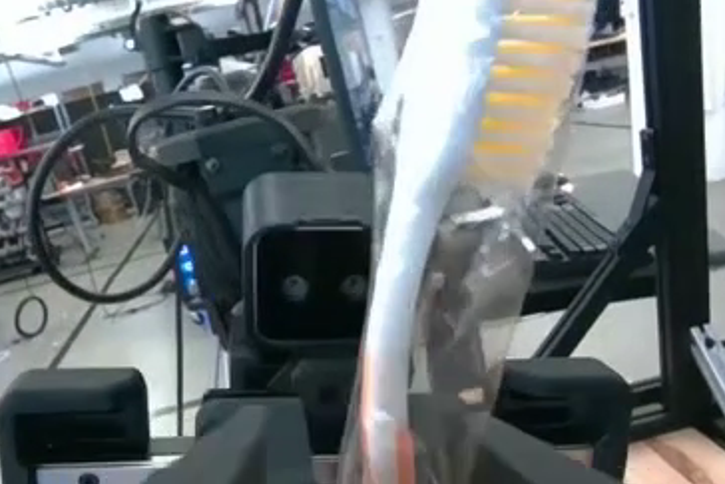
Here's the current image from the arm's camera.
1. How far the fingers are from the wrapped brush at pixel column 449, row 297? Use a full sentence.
The gap from the gripper tips to the wrapped brush at pixel column 449, row 297 is around 3.6 centimeters.
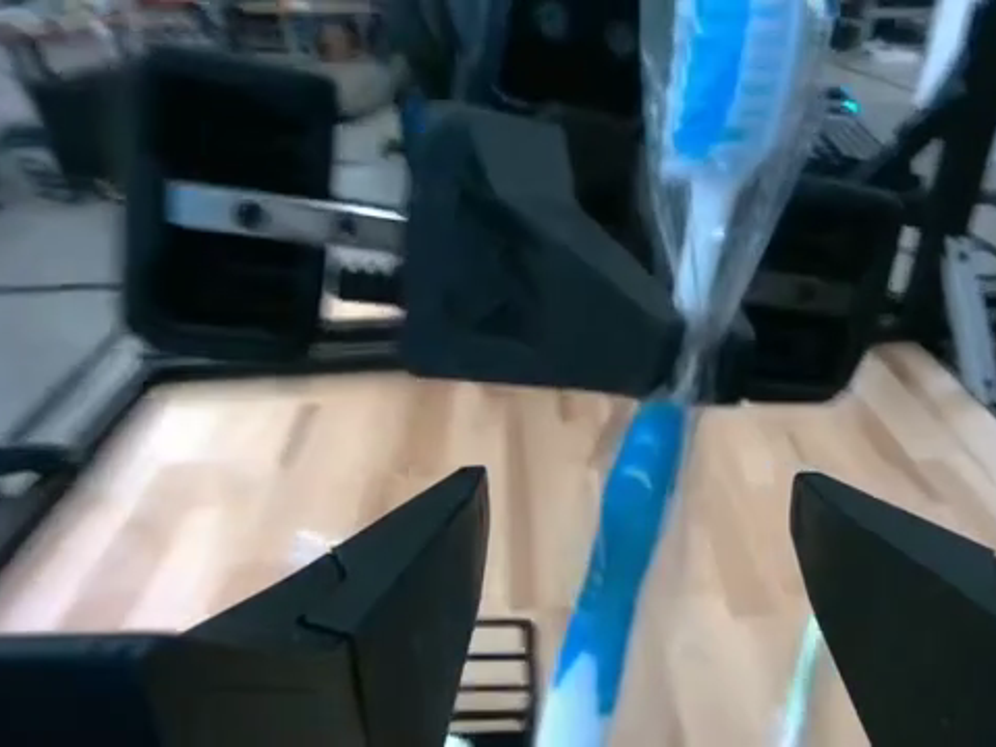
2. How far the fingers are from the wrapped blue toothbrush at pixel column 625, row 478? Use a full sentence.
The gap from the gripper tips to the wrapped blue toothbrush at pixel column 625, row 478 is around 0.9 centimeters.
